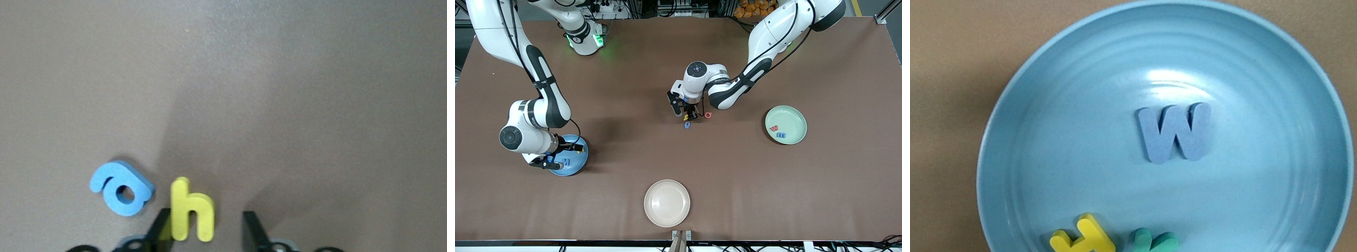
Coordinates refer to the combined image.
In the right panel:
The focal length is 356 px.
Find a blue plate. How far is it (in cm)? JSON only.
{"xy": [1272, 58], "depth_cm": 17.5}
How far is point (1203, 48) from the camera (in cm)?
17.9
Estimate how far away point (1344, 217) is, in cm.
18.9
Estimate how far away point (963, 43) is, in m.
0.188
